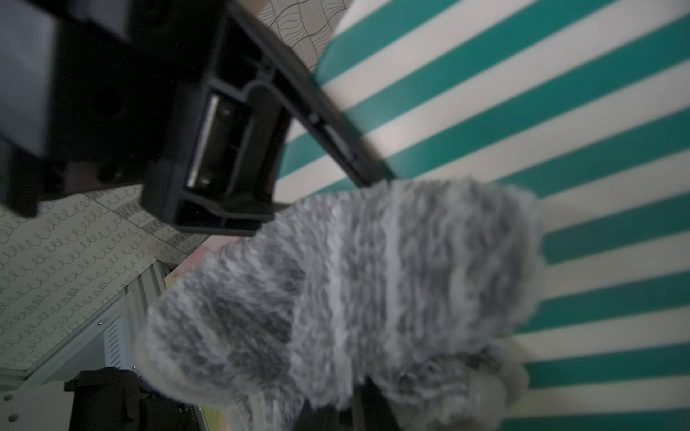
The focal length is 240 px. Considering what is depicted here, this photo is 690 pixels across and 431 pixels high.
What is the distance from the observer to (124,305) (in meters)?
0.484

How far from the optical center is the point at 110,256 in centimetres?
46.8

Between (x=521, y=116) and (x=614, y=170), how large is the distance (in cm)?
2.8

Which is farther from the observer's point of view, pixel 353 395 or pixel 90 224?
pixel 90 224

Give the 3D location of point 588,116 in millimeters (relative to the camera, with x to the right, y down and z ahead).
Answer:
(66, -24, 65)

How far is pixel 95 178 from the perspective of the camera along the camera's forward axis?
6.6 centimetres

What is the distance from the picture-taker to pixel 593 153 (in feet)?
0.217

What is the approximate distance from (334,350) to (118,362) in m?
0.548

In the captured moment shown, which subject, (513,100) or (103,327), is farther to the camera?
(103,327)

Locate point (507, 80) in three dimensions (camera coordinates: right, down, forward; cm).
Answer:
(4.7, -3.4, 6.8)

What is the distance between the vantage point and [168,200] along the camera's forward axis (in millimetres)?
76

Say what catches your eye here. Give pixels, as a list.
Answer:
- fluffy grey cloth (355,291)

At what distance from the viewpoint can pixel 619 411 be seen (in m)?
0.083

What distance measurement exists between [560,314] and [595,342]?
0.013m

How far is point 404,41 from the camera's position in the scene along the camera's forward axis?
7.2 centimetres

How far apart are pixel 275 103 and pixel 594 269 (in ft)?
0.394

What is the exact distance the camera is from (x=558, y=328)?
9.0 centimetres
